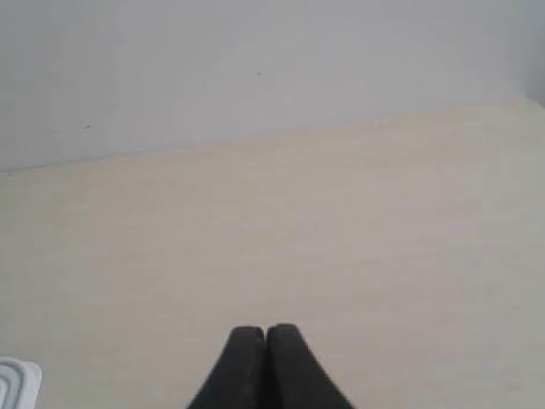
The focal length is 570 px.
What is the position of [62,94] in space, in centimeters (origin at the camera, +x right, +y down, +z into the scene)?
(-23.8, -12.5, 64.9)

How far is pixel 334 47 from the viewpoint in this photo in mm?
668

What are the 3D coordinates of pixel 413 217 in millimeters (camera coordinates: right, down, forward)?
(129, 12, 530)

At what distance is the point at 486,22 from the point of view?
68.1 centimetres

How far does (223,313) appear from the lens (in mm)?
432

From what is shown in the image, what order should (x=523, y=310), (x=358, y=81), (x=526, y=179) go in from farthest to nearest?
(x=358, y=81), (x=526, y=179), (x=523, y=310)

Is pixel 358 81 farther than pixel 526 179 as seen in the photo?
Yes

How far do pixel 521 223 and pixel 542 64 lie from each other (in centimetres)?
30.8

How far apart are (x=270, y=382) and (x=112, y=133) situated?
62.9 centimetres

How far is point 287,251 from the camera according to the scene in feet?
1.626

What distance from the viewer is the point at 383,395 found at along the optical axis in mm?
355

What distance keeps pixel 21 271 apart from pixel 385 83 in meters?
0.460

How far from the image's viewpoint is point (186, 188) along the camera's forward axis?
61.2 cm

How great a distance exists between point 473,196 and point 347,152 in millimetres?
158

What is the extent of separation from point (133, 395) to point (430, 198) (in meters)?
0.333

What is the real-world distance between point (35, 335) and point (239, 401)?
385 mm

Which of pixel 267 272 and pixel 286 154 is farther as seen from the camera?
pixel 286 154

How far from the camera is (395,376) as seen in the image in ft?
1.205

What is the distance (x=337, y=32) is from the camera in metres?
0.659

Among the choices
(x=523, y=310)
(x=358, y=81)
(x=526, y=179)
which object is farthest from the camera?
(x=358, y=81)

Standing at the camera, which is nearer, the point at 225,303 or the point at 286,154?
the point at 225,303

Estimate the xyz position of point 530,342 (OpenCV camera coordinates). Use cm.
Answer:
(16.9, 9.1, 38.6)

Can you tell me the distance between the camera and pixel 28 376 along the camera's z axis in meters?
0.311
